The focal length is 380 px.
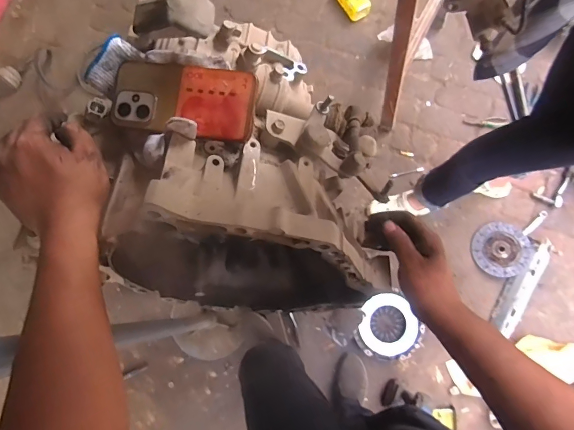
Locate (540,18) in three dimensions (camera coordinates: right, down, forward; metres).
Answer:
(0.390, -0.303, 0.576)

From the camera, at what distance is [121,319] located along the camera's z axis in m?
1.413

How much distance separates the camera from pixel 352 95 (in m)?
1.605

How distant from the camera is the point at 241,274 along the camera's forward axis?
606 mm

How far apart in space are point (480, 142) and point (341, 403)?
2.985ft

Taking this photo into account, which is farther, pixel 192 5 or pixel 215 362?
pixel 215 362

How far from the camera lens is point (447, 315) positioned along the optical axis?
1.435ft

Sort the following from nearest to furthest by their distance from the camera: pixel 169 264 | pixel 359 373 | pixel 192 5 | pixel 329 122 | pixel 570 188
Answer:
pixel 192 5 → pixel 329 122 → pixel 169 264 → pixel 359 373 → pixel 570 188

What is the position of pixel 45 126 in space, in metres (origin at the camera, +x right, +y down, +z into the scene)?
(-0.252, -0.093, 0.398)

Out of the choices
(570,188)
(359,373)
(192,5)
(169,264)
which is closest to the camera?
(192,5)

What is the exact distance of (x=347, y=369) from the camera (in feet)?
4.354

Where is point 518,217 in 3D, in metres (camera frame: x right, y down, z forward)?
(0.914, 0.008, 1.485)

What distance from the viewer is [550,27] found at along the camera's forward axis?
573 mm

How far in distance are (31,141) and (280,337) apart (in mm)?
1060

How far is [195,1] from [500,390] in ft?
1.658

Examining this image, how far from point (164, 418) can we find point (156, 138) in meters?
1.267

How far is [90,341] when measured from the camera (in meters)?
0.320

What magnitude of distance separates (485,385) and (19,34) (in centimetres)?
206.9

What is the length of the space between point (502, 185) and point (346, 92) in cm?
72.8

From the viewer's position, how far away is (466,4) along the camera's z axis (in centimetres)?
36.0

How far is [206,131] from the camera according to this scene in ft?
1.317

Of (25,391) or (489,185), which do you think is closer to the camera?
(25,391)

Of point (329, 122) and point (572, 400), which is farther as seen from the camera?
point (329, 122)
